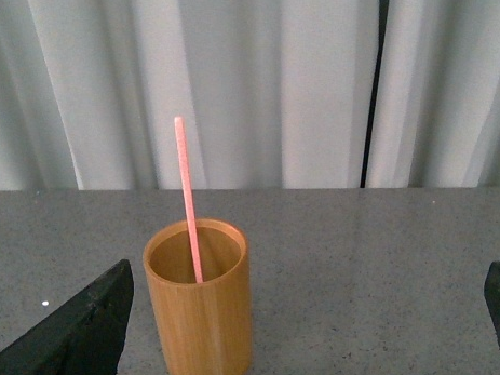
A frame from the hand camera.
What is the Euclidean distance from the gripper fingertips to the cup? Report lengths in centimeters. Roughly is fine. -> roughly 24 centimeters
